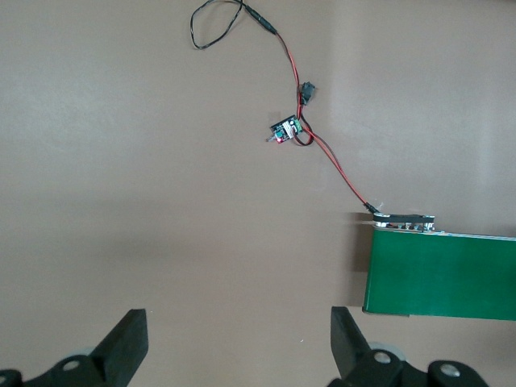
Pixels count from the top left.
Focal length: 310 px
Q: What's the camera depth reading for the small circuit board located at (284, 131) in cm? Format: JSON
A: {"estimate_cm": 56.4}
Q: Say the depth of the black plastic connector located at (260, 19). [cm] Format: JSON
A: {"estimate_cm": 54.3}
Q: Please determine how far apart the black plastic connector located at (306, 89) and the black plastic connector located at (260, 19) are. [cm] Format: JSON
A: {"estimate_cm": 14.6}
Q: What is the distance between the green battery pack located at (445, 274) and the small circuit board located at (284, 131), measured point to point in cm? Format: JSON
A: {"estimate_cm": 38.1}
